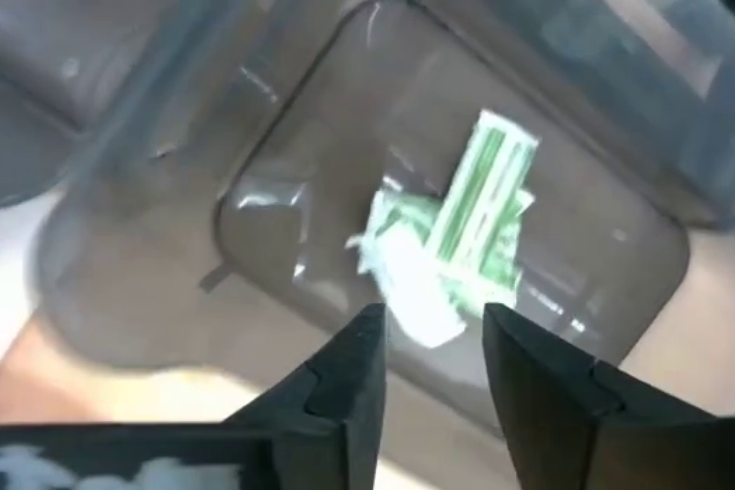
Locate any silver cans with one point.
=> Not in view
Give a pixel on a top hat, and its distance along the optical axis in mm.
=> No top hat in view
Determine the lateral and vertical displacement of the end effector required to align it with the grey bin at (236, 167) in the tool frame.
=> 71 mm left, then 25 mm up
